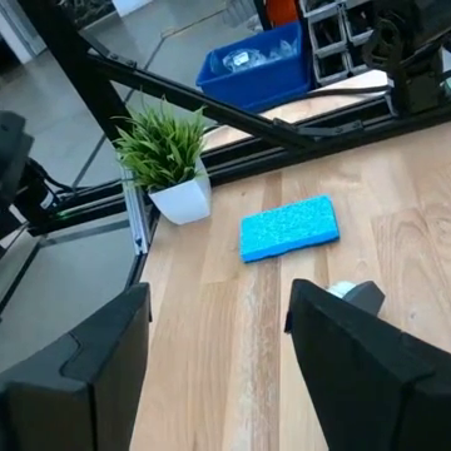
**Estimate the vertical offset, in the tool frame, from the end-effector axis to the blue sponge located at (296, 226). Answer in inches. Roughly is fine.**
down by 4 in

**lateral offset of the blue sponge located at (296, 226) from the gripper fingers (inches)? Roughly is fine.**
right by 5 in

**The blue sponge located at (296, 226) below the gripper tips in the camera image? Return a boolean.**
false

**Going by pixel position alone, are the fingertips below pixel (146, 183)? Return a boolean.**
true

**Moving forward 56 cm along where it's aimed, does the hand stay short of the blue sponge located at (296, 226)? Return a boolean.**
false

